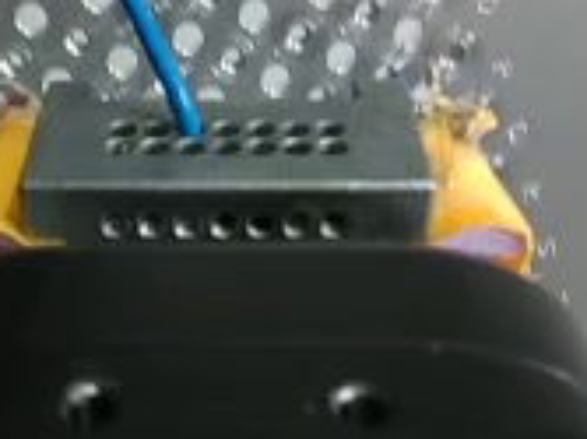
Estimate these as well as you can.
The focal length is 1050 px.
depth at the spot at (75, 142) (cm) = 12.2
depth of the connector at (223, 149) (cm) = 12.3
distance between the connector at (223, 149) and the spot at (297, 433) (cm) = 5.4
the spot at (289, 75) distance to camera (cm) = 30.7
